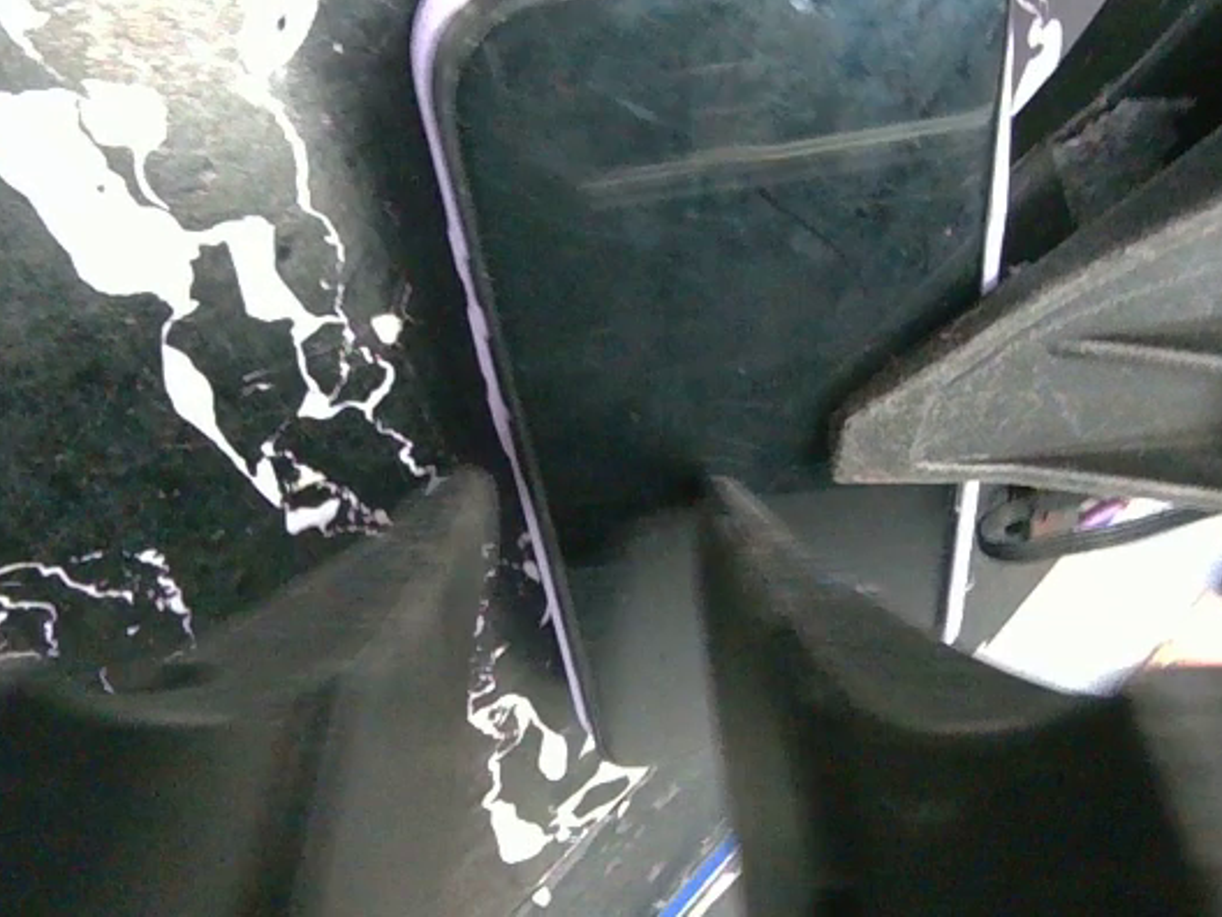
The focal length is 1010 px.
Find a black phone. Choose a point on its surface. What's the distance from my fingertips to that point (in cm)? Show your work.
Where the fingertips would meet: pixel (588, 490), depth ≈ 14.9 cm
Black phone: pixel (713, 61), depth ≈ 11.6 cm
Ahead = object depth - fingertip depth = 11.6 - 14.9 = -3.3 cm
Right of the fingertips ≈ 1.5 cm
Down from the fingertips ≈ -5.4 cm
Distance = √(ahead² + right² + down²) = √((-3.3)² + 1.5² + (-5.4)²) = 6.5 cm
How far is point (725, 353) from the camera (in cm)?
14.0
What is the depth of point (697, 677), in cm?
18.0
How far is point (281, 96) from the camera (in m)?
0.112
